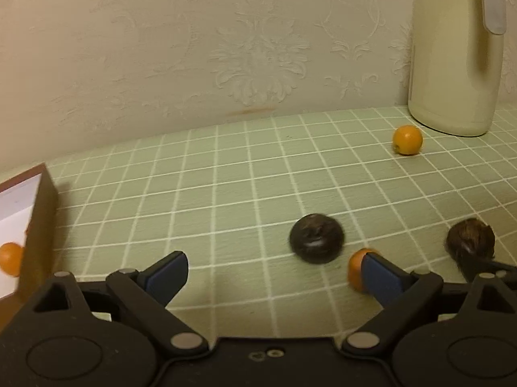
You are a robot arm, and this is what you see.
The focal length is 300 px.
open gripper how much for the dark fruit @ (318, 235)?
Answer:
Approximately 37 mm
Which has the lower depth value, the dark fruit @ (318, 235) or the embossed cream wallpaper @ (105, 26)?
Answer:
The dark fruit
